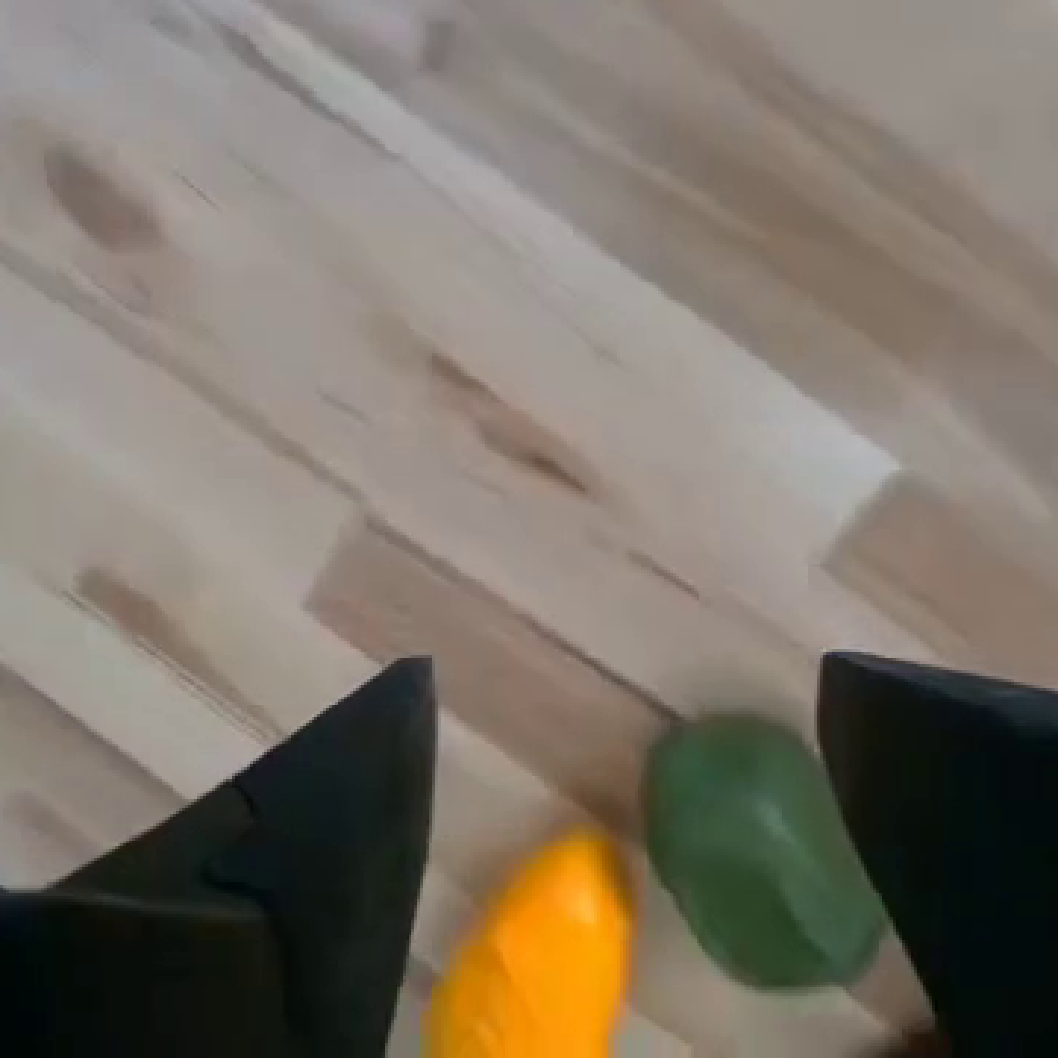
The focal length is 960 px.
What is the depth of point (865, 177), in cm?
20.1
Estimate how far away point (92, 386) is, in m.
0.27
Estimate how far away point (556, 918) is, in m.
0.24
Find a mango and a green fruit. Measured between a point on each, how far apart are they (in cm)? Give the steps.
Mango: pixel (533, 956), depth ≈ 24.0 cm
Green fruit: pixel (765, 853), depth ≈ 21.7 cm
Gap across the image ≈ 6.3 cm
Depth gap = 24.0 − 21.7 = 2.3 cm
Straight-line distance = √(gap across the image² + depth gap²) = √(6.3² + 2.3²) = 6.7 cm
